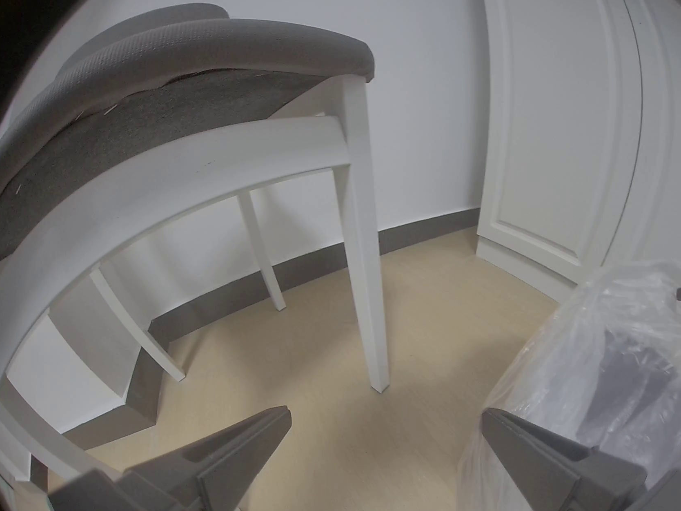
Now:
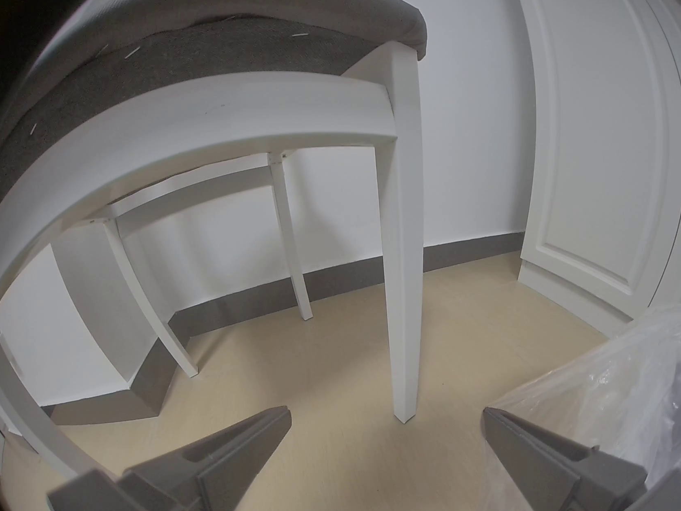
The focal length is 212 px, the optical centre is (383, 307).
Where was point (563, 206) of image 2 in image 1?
[515, 185]
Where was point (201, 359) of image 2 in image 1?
[185, 361]
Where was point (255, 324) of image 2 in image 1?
[231, 320]
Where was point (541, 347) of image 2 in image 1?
[497, 316]
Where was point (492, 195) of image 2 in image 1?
[449, 175]
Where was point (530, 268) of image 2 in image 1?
[486, 243]
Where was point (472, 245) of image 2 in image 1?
[432, 223]
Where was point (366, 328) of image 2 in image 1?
[337, 312]
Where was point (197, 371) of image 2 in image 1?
[184, 374]
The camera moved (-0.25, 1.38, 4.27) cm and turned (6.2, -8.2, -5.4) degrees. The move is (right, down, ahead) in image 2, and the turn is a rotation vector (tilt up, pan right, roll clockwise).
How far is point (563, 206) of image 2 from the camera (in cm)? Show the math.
Match in image 1: (515, 185)
Lens distortion: too large to triangulate
Estimated depth ≈ 41.7 cm
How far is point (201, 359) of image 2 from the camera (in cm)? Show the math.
Match in image 1: (185, 361)
Lens distortion: too large to triangulate
Estimated depth ≈ 43.8 cm
